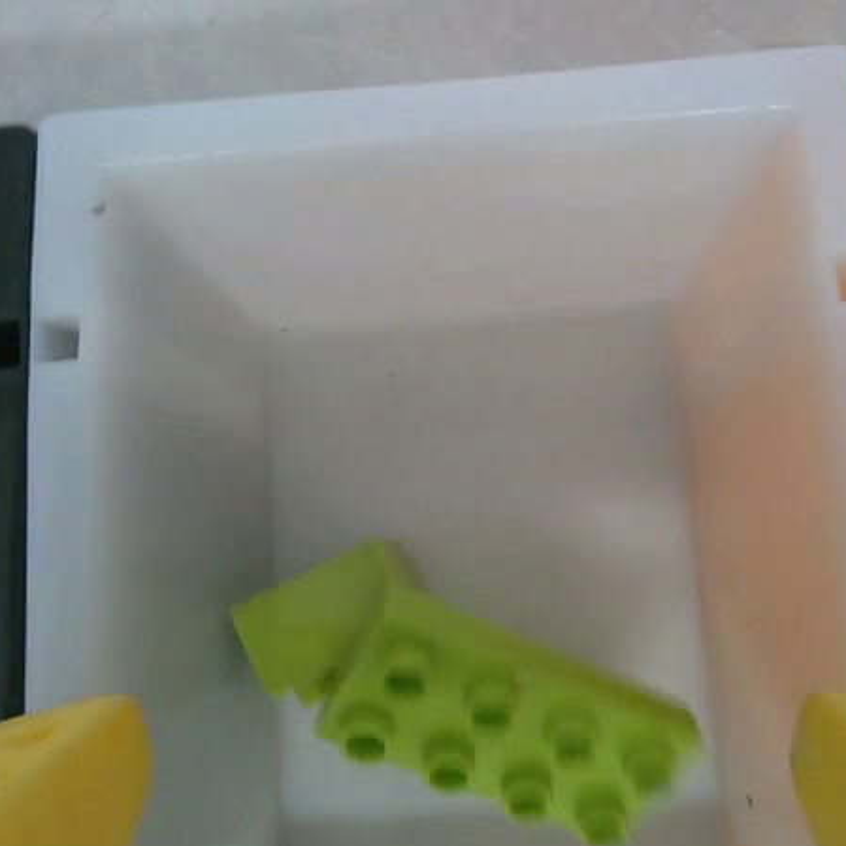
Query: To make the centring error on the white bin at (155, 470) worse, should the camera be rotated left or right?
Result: right
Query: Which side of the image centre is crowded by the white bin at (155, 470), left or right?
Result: left
